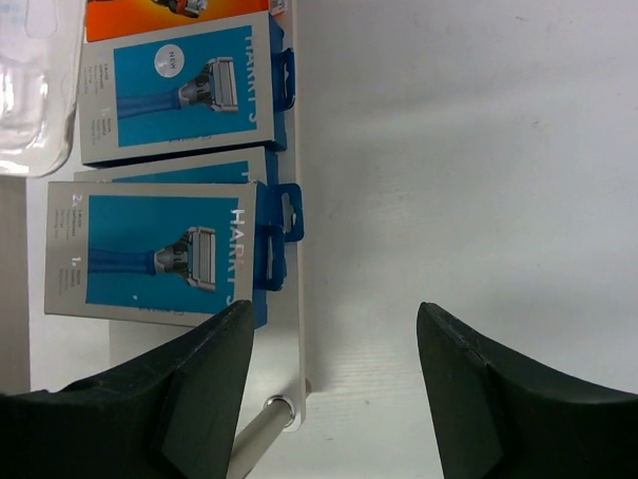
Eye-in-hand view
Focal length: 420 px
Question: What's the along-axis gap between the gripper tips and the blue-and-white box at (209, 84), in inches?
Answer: 10.1

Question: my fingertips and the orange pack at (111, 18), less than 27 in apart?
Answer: Yes.

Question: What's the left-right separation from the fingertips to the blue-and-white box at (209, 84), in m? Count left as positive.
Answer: 0.105

